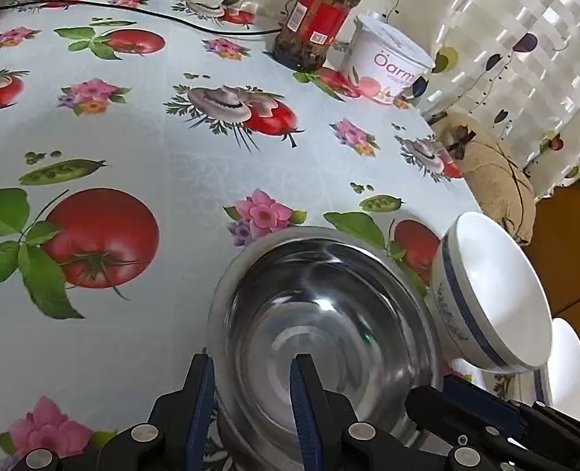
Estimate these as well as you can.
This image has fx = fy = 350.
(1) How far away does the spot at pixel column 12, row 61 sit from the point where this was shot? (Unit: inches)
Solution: About 8.9 in.
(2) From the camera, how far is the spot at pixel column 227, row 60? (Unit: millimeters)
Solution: About 341 mm.
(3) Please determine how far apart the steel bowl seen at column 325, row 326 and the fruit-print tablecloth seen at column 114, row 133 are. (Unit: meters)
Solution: About 0.190 m.
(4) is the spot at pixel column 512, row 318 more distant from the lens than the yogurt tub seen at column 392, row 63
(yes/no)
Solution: No.
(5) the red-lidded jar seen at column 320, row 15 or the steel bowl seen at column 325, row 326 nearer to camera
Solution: The steel bowl.
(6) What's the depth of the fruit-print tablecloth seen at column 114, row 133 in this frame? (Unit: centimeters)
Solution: About 22.0 cm.
